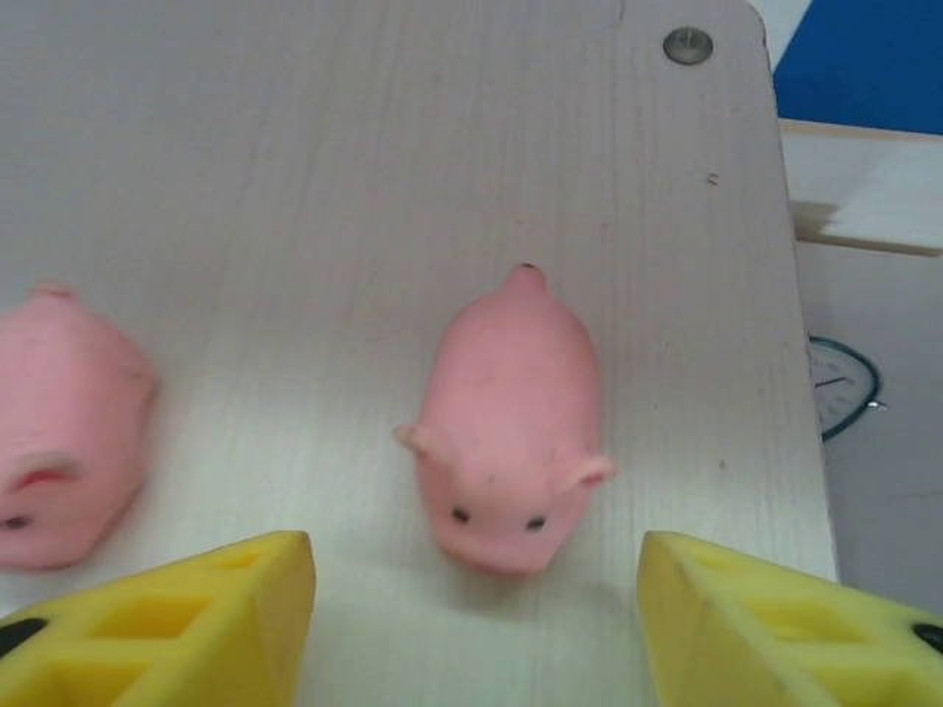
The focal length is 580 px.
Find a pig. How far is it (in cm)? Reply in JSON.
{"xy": [509, 427], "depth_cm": 8.6}
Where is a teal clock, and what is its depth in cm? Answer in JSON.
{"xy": [843, 386], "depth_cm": 41.1}
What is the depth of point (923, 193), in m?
0.450
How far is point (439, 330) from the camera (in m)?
0.121
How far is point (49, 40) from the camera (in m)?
0.161
